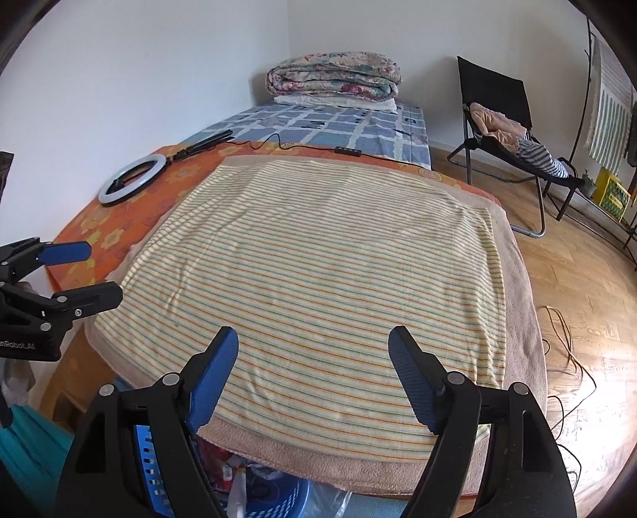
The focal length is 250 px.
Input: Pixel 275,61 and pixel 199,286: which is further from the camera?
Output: pixel 275,61
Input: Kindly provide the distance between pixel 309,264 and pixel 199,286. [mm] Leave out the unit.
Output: 147
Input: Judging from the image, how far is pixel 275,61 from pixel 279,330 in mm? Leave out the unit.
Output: 1757
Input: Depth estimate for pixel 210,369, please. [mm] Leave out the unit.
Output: 80
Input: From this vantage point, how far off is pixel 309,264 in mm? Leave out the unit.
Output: 314
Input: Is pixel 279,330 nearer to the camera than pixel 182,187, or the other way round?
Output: pixel 279,330
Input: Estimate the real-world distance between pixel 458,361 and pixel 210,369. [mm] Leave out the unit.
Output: 250
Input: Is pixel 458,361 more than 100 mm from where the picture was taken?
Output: yep
